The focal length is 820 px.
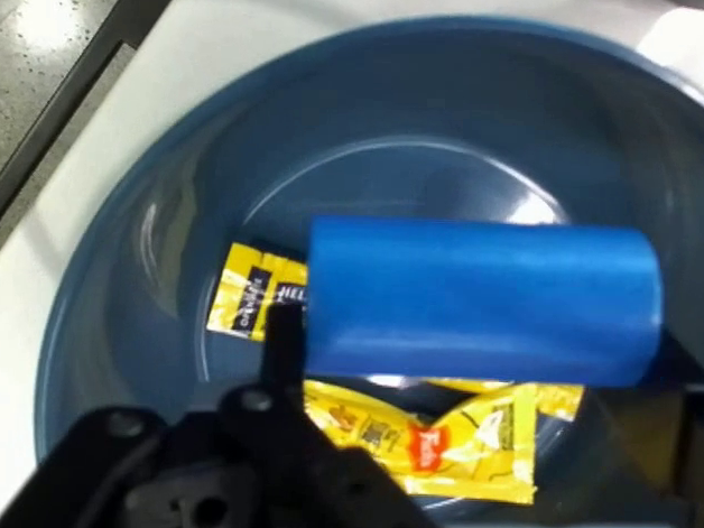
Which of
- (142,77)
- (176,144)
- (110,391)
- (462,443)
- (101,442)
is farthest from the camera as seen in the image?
(462,443)

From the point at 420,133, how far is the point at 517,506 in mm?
117

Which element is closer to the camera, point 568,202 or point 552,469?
point 568,202

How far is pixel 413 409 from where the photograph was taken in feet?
0.796

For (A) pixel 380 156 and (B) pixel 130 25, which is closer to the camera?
(A) pixel 380 156

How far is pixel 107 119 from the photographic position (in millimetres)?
218

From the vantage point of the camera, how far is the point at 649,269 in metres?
0.155

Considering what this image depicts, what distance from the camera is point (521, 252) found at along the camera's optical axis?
155mm

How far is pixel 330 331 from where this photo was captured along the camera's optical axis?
15.1 centimetres

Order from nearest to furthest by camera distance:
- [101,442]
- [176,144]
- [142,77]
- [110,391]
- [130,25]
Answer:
[101,442]
[176,144]
[110,391]
[142,77]
[130,25]

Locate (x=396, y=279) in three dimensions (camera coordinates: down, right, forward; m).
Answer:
(0.003, 0.008, 0.152)

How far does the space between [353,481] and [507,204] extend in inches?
5.67

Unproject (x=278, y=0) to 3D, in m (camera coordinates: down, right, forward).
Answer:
(-0.069, -0.019, 0.214)

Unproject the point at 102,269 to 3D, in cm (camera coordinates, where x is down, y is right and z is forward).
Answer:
(0.1, -5.3, 17.1)

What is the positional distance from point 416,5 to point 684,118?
79 mm

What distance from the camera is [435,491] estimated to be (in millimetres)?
245

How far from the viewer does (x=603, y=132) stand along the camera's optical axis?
0.196 metres

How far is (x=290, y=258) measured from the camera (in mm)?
226

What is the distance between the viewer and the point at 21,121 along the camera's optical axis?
1.044 metres

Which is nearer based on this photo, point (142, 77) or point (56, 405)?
point (56, 405)

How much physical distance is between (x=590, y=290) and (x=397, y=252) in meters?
0.036

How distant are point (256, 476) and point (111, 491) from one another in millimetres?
18

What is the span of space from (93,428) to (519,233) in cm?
8.7
